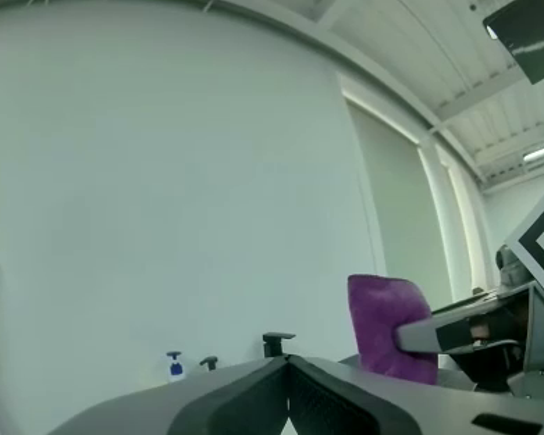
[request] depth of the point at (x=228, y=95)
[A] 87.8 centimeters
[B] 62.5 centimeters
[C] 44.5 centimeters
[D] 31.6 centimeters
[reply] [A] 87.8 centimeters
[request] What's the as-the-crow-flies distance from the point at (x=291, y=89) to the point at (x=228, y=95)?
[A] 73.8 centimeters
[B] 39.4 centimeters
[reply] [B] 39.4 centimeters
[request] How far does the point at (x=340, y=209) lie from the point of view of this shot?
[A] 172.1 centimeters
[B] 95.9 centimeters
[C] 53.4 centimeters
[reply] [B] 95.9 centimeters
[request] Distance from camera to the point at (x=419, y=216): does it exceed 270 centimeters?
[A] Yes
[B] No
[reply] [B] No
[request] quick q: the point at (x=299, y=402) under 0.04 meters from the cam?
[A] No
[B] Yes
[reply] [A] No
